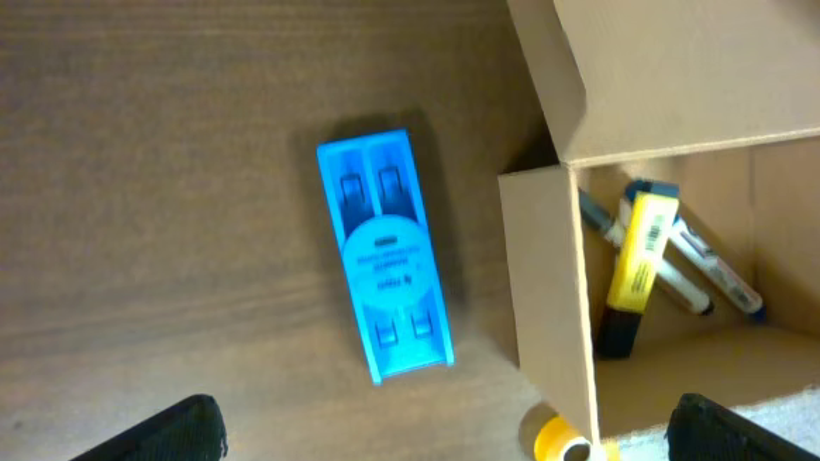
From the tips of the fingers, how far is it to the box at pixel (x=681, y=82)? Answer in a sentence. The box at pixel (x=681, y=82) is located 20.4cm from the end effector's fingertips.
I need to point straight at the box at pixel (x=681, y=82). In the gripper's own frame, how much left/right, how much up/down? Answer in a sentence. The alignment correction needed for the box at pixel (x=681, y=82) in the gripper frame is 11.1cm right and 5.0cm up.
